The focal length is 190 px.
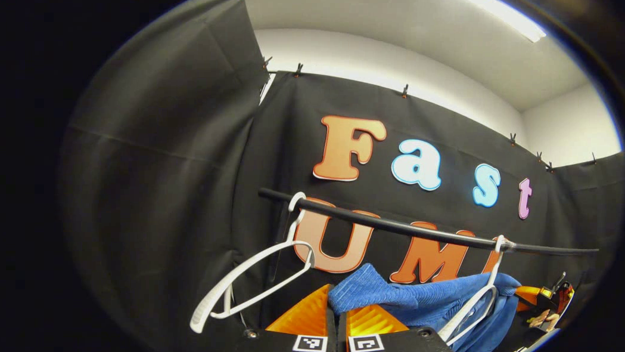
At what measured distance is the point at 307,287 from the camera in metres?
0.696

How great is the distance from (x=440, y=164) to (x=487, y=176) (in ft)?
0.962

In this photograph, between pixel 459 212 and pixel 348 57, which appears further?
pixel 348 57

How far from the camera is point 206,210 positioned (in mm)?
625

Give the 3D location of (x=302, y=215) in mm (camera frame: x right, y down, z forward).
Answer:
(-19, 77, 327)

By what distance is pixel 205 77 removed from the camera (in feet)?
1.654

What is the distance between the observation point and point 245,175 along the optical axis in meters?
0.804

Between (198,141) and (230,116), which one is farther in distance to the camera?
(230,116)

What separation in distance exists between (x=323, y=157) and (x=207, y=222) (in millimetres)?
549

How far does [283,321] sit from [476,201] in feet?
3.096

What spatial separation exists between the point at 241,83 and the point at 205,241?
2.527 ft

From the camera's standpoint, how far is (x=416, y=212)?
26.23 inches

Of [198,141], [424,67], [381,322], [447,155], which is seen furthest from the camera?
[424,67]

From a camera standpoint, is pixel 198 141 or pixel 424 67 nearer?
pixel 198 141

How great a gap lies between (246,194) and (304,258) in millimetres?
389

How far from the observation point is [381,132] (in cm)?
77.9

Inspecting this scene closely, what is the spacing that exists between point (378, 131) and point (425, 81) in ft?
1.999

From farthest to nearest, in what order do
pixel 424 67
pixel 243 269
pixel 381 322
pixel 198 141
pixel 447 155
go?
pixel 424 67
pixel 447 155
pixel 198 141
pixel 243 269
pixel 381 322

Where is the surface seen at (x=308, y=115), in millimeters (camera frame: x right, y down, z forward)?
(-26, -317, 840)

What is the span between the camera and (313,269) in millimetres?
703

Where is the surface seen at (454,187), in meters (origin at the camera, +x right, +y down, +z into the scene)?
(0.624, 0.046, 0.669)

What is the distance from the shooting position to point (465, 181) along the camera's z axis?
664mm

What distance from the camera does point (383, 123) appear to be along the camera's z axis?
0.797m
